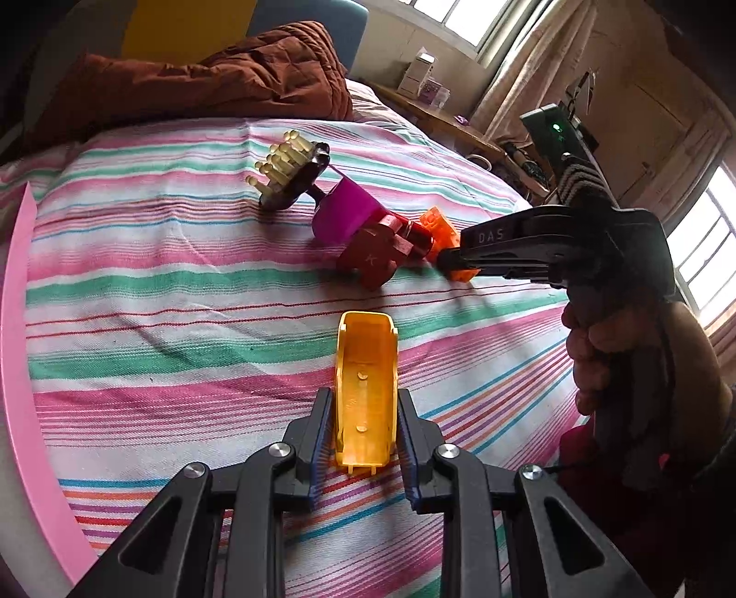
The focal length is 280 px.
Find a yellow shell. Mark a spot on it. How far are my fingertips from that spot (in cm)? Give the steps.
Where the fingertips would meet: at (361, 395), depth ≈ 13.1 cm
Yellow shell: at (366, 382), depth ≈ 12.1 cm
Ahead = object depth - fingertip depth = 12.1 - 13.1 = -1.0 cm
Right of the fingertips ≈ 0.2 cm
Down from the fingertips ≈ -0.8 cm
Straight-line distance = sqrt(ahead^2 + right^2 + down^2) = sqrt((-1.0)^2 + 0.2^2 + (-0.8)^2) = 1.3 cm
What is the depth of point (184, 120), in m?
0.224
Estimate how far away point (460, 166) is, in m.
0.469
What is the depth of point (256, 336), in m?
0.126
